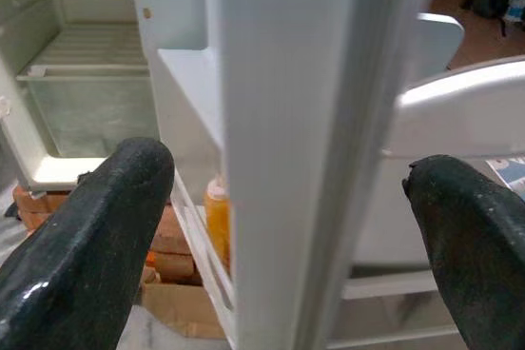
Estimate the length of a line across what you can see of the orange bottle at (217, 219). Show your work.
True span ≈ 11.5 cm
Opposite edges: (217, 175), (217, 254)
Span in the image = 254 - 175 = 79 px
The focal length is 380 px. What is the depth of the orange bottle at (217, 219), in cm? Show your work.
Distance from the camera = focal length * true span / span in the image = 380 * 11.5 / 79 = 55.3 cm
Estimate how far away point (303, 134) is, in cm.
29.1
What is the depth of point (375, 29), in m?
0.23
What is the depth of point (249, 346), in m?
0.50
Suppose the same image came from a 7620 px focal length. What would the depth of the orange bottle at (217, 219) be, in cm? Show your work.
Distance from the camera = focal length * true span / span in the image = 7620 * 11.5 / 79 = 1109.2 cm
